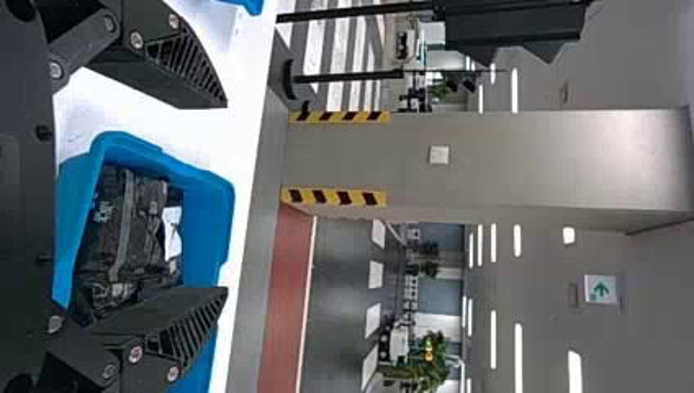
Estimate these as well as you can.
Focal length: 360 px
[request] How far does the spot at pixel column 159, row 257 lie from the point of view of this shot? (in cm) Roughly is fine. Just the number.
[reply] 42
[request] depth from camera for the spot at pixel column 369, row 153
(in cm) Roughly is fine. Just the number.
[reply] 262
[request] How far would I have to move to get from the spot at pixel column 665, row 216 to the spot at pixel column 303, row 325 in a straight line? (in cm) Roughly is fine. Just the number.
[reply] 297
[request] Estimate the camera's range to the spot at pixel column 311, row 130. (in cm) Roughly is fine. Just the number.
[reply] 277
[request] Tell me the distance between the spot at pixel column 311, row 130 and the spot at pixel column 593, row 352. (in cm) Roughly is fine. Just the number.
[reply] 336
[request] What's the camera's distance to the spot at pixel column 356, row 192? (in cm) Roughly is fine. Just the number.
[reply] 258
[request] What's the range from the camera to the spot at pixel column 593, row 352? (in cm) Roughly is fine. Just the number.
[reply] 337
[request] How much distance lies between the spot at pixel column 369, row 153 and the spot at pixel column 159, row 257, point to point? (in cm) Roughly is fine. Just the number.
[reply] 226
